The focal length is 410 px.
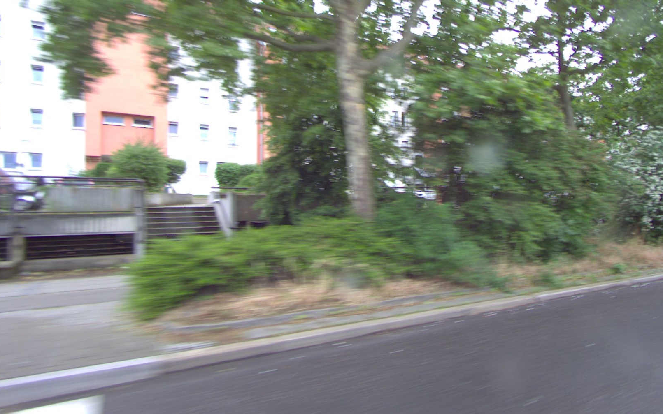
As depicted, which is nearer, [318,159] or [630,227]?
[630,227]

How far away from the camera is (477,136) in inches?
270

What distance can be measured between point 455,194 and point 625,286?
10.8ft

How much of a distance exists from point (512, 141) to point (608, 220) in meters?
6.29

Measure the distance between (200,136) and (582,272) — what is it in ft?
92.7

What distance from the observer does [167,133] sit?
29.7 m

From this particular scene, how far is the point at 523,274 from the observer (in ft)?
22.1

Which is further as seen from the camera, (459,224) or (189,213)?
(189,213)

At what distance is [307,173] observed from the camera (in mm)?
14361

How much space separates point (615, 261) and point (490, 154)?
368 centimetres

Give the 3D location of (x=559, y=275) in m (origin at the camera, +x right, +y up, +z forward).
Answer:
(4.14, -1.19, 7.15)

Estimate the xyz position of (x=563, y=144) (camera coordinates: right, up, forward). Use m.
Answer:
(4.53, 1.18, 7.61)

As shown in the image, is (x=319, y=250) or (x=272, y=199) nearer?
(x=319, y=250)

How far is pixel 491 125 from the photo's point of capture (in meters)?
6.60

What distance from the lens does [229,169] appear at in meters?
25.1

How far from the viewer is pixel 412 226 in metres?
6.84

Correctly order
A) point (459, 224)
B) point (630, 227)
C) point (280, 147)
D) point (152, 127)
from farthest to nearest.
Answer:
point (152, 127)
point (280, 147)
point (630, 227)
point (459, 224)

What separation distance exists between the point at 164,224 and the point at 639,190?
14.5 meters

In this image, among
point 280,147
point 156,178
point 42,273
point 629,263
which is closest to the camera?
point 629,263

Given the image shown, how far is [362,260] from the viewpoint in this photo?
5.80 m

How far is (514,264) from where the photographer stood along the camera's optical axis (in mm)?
6923

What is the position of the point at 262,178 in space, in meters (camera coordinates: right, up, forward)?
(-2.40, 0.95, 14.30)

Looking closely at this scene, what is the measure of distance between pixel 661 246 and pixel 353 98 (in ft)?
27.4
